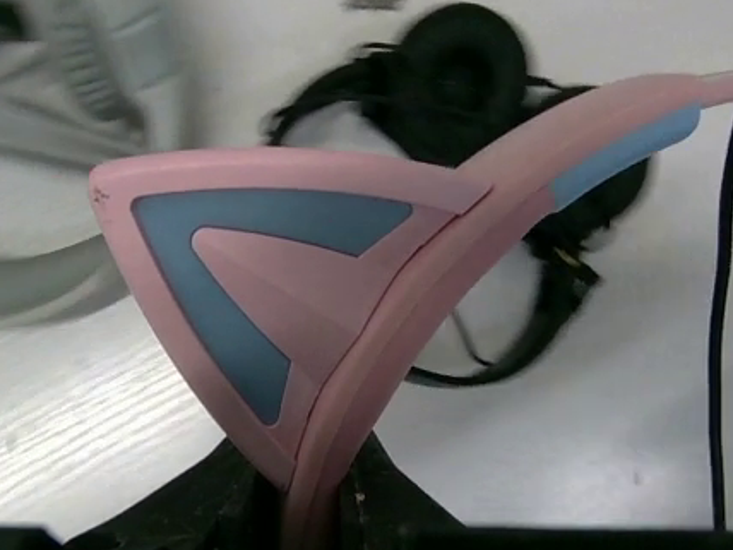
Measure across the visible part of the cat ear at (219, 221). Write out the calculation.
Actual size: about 3.9 cm
Edges: (128, 159), (365, 322)
Size in the image = sqrt((365 - 128)^2 + (322 - 159)^2) = 288 px
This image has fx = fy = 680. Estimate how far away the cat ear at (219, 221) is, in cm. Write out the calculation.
Depth = focal length * actual size / size in the image = 680 * 3.9 / 288 = 9.2 cm
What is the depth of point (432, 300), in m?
0.094
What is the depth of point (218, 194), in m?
0.091
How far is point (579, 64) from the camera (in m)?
0.347
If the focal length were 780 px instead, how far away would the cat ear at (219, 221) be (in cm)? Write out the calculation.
Depth = focal length * actual size / size in the image = 780 * 3.9 / 288 = 10.6 cm
